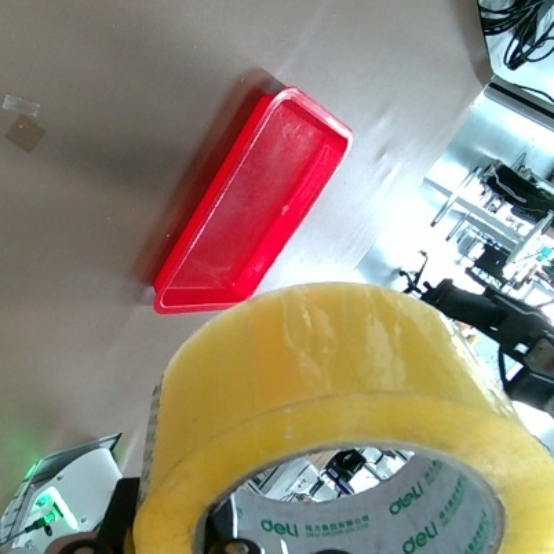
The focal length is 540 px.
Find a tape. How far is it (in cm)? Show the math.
Pixel: (316, 368)
Endpoints: (146, 457), (548, 455)
Size in the image = √((548 − 146)² + (457 − 455)²) = 402 px
Physical size ≈ 9.2 cm
Depth = focal length × physical size / size in the image = 540 × 9.2 / 402 = 12.4 cm
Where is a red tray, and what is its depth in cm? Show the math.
Pixel: (288, 152)
Endpoints: (185, 312), (316, 105)
Size in the image = √((316 − 185)² + (312 − 105)²) = 245 px
Physical size ≈ 34.0 cm
Depth = focal length × physical size / size in the image = 540 × 34.0 / 245 = 74.9 cm
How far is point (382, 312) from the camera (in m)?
0.133
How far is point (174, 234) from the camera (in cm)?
69.6
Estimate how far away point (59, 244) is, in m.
0.554
